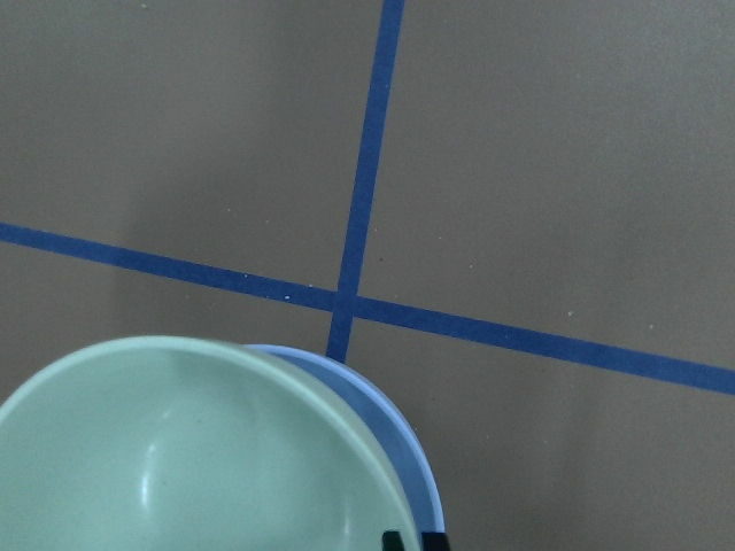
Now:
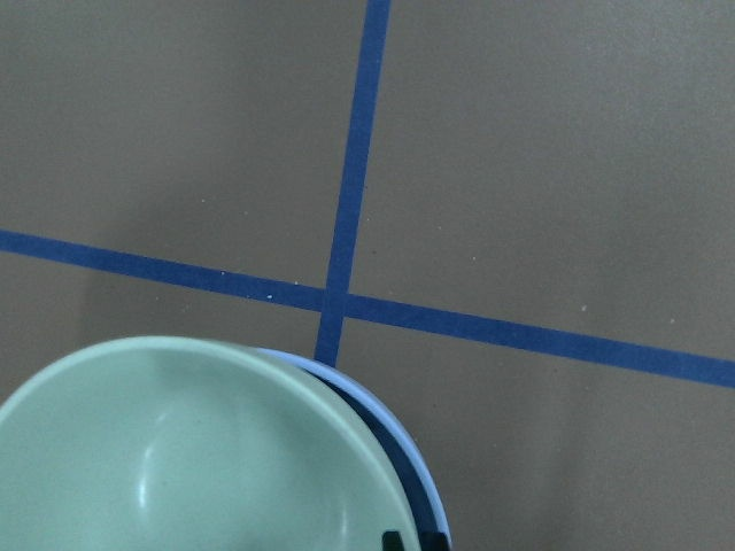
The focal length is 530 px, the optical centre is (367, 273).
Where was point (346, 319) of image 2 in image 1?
[355, 319]
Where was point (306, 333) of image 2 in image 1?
[319, 331]
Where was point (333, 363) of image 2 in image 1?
[343, 359]
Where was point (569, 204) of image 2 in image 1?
[560, 218]
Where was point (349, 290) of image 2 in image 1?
[358, 293]
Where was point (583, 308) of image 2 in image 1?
[571, 313]
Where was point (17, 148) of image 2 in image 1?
[57, 157]
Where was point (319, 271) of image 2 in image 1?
[332, 275]
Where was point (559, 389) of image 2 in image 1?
[548, 387]
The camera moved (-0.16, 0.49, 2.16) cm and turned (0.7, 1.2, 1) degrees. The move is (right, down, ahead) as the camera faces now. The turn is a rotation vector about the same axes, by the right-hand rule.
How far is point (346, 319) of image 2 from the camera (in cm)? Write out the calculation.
Match in image 1: (355, 319)
Lens distortion: small
Corrected for the turn = (355, 319) rotated by (-0.7, -1.2, -1) degrees = (345, 326)
Shift in y = 326 - 319 = 7 px, too small to triangulate
Estimated depth ≈ 22.5 cm
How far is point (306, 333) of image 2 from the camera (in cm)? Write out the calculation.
Match in image 1: (319, 331)
Lens distortion: small
Corrected for the turn = (319, 331) rotated by (-0.7, -1.2, -1) degrees = (309, 339)
Shift in y = 339 - 333 = 6 px, too small to triangulate
Estimated depth ≈ 22.8 cm
